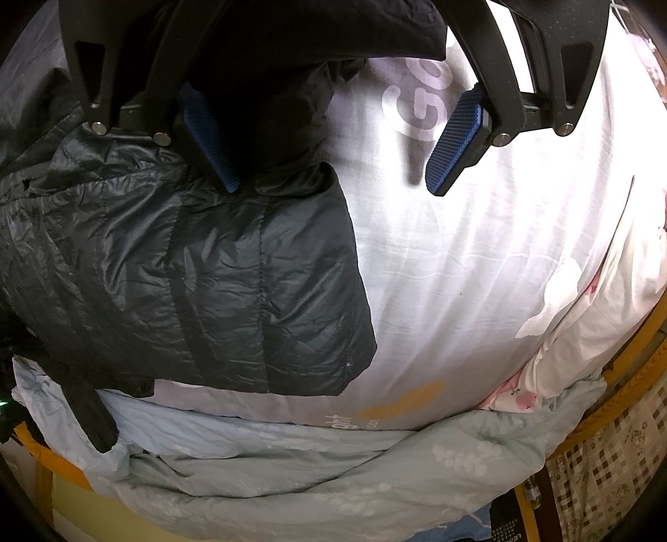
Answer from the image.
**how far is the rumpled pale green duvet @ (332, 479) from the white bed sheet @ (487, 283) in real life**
0.417 metres

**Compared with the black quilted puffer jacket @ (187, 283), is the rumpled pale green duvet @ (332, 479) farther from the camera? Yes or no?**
yes

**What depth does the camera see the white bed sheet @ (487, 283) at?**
0.186 metres

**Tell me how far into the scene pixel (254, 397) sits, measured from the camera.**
0.282 metres

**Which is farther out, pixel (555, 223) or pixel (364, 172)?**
pixel (555, 223)

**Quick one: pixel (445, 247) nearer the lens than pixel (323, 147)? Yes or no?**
no

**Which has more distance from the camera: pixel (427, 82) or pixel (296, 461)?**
pixel (296, 461)

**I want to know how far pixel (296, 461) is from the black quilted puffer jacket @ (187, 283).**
0.409 metres

